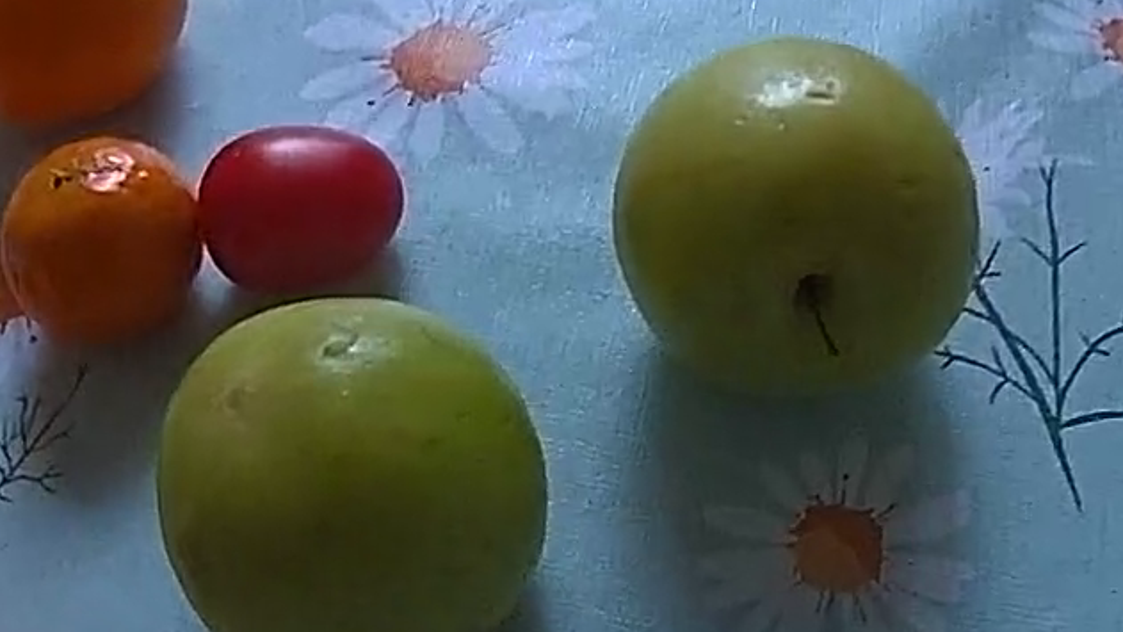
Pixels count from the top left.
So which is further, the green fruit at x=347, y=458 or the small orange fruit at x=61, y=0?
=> small orange fruit
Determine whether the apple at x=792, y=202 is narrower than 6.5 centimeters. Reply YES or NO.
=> YES
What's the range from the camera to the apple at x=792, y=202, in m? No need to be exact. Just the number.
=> 0.14
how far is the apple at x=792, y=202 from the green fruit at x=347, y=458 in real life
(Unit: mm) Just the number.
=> 65
